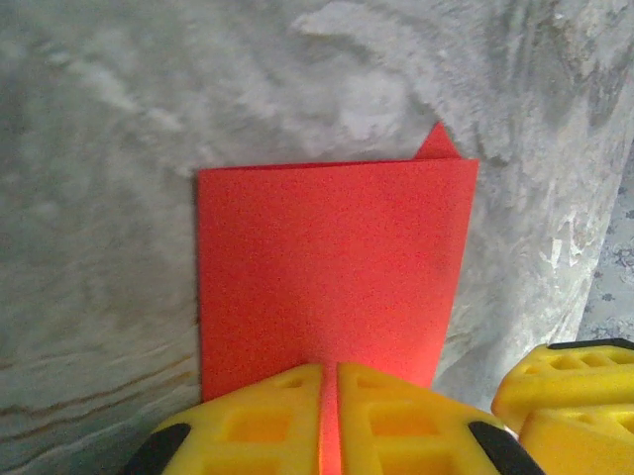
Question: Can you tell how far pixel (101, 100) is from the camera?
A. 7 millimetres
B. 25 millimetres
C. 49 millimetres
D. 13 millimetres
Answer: C

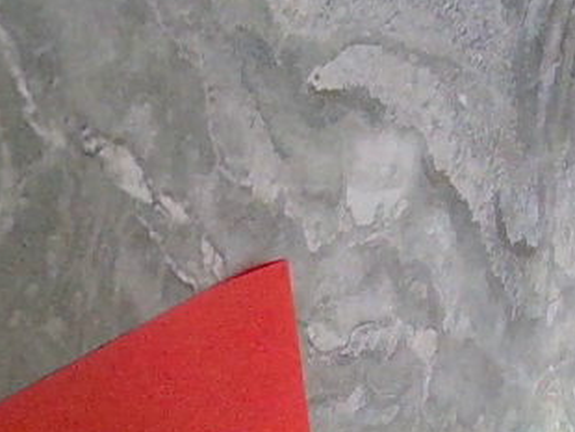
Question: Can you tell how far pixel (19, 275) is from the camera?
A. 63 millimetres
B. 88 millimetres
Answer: A

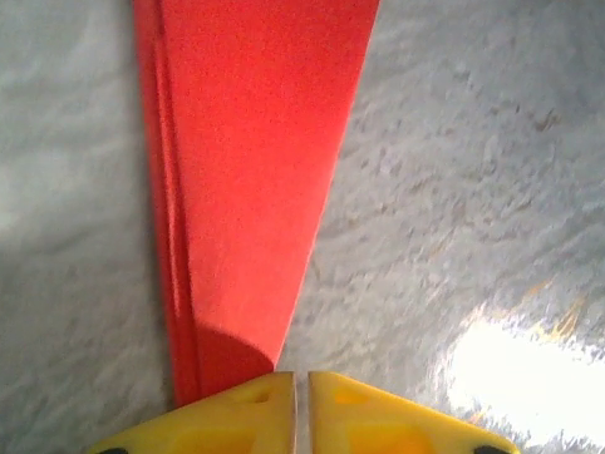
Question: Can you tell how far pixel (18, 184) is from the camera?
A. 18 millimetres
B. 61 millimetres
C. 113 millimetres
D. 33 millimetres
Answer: B

